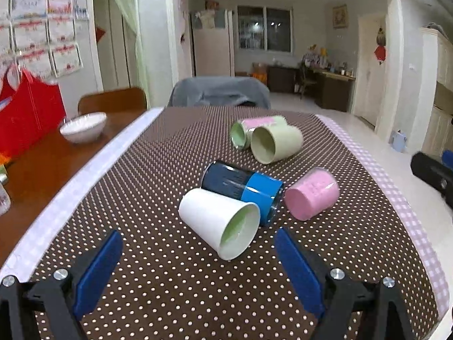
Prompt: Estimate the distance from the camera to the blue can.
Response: 314 millimetres, roughly.

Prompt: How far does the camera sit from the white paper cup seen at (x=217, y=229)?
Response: About 217 millimetres.

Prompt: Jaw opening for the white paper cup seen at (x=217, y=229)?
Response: About 60 millimetres.

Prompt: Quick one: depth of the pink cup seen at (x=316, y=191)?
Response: Somewhere near 277 millimetres.

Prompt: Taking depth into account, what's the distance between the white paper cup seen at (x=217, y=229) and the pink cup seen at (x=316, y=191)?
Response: Estimated: 172 millimetres.

